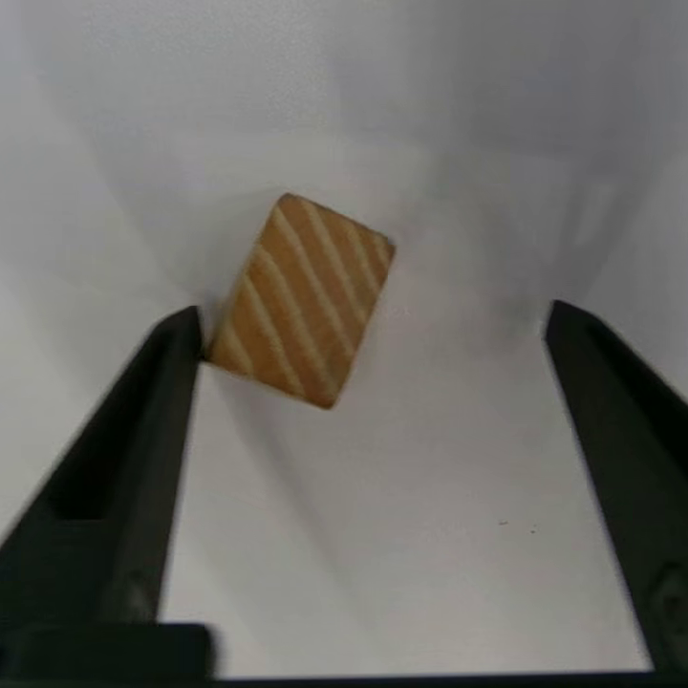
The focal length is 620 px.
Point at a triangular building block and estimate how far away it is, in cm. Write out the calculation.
Pixel: (301, 301)
Edges: (269, 385), (339, 213)
Apparent size = √((339 − 269)² + (385 − 213)²) = 186 px
Real size ≈ 3.6 cm
Distance from the camera = focal length × real size ÷ apparent size = 620 × 3.6 ÷ 186 = 12.0 cm
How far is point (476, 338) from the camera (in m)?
0.14
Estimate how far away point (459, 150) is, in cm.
11.1
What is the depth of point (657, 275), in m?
0.12
